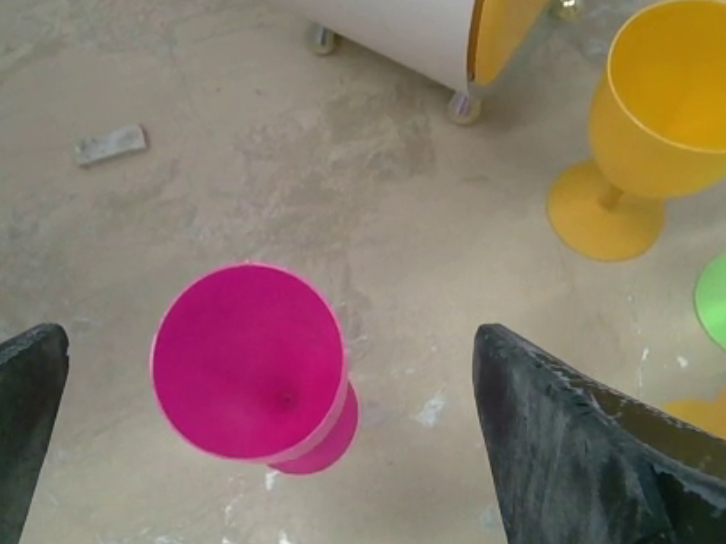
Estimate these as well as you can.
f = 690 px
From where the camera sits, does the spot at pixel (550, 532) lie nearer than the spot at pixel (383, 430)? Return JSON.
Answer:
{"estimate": true}
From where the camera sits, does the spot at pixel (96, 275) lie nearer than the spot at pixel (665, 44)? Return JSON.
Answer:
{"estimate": false}
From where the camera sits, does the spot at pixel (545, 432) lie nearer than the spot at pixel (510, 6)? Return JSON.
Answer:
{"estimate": true}
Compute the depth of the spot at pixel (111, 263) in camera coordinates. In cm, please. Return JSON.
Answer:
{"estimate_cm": 48.2}
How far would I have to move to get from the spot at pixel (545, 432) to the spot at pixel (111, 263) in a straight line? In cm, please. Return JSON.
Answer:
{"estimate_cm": 42.8}
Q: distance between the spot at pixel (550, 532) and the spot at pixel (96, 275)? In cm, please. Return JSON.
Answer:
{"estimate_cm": 43.2}
